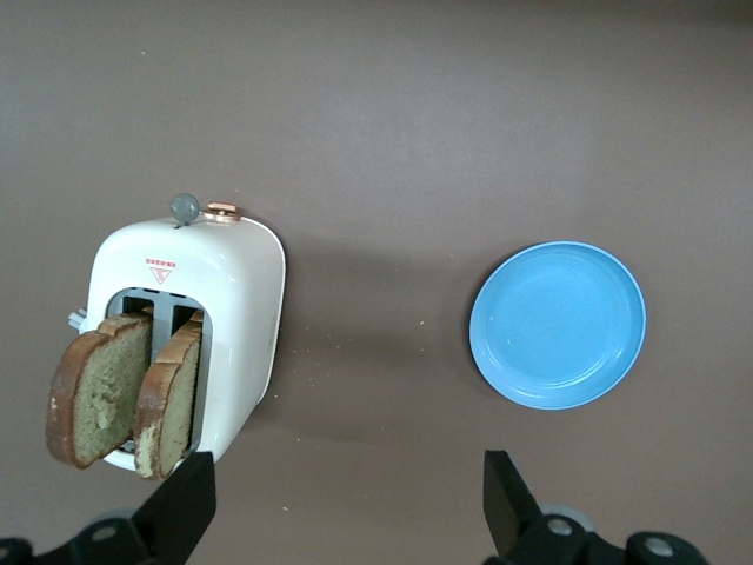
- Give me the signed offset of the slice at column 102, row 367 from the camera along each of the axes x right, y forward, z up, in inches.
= (-8.0, 13.0, -2.3)
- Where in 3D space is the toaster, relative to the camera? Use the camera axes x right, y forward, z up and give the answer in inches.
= (-5.2, 14.2, 0.8)
